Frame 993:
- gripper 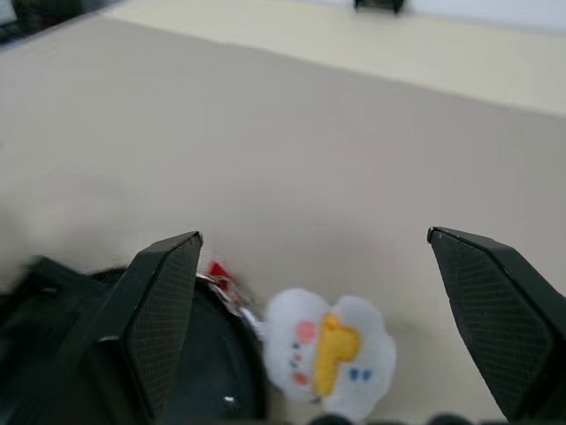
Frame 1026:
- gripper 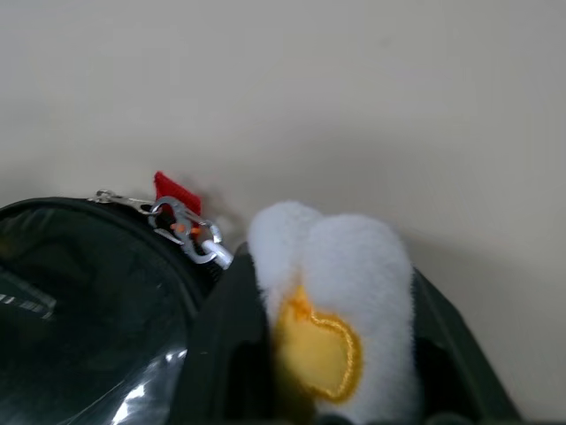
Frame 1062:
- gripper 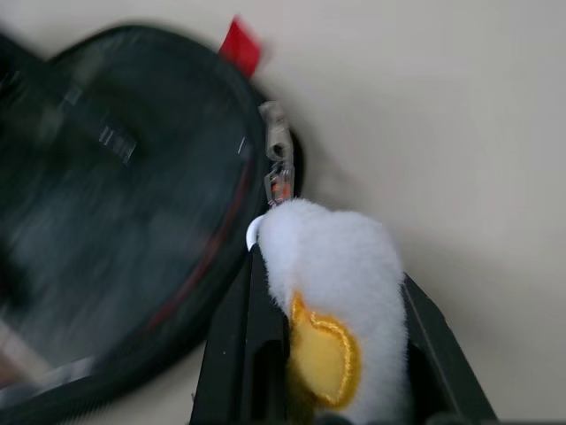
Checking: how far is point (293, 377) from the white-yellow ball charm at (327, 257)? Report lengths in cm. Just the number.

2.3

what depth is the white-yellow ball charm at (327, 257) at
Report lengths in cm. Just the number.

7.1

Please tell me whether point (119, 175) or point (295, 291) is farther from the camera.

point (119, 175)

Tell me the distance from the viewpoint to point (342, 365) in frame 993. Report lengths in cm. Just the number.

15.6

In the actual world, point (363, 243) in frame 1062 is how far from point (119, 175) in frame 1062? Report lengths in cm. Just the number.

11.1

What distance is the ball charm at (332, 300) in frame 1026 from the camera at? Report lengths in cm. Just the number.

6.3

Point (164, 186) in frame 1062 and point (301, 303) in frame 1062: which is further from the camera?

point (164, 186) in frame 1062

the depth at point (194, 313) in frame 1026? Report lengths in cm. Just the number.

9.5

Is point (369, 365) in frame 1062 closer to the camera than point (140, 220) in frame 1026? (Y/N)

Y.

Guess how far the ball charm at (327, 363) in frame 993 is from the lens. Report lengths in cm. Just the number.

15.5

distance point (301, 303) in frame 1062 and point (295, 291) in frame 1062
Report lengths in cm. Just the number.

0.3

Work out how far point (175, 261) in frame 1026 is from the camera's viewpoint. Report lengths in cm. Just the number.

9.8

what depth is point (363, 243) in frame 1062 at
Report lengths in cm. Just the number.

7.2

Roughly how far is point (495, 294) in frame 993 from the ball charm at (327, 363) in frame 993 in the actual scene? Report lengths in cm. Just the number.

9.9

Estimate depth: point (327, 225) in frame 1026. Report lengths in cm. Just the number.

7.1

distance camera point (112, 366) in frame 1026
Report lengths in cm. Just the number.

9.4

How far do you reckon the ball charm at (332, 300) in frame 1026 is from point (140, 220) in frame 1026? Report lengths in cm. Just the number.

7.5

